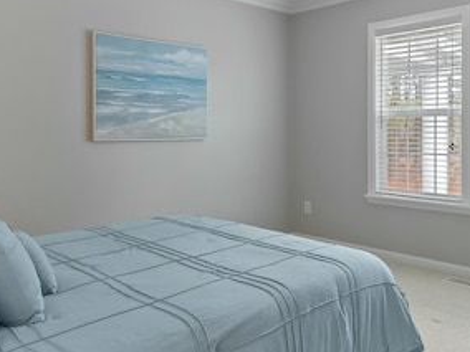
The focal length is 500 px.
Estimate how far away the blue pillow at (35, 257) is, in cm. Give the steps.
Edge pixels: (24, 232), (52, 294)
Real size ≈ 25.6 cm
Size in pixels = √((52 − 24)² + (294 − 232)²) = 68 px
Distance from the camera = focal length × real size ÷ size in pixels = 500 × 25.6 ÷ 68 = 188.2 cm
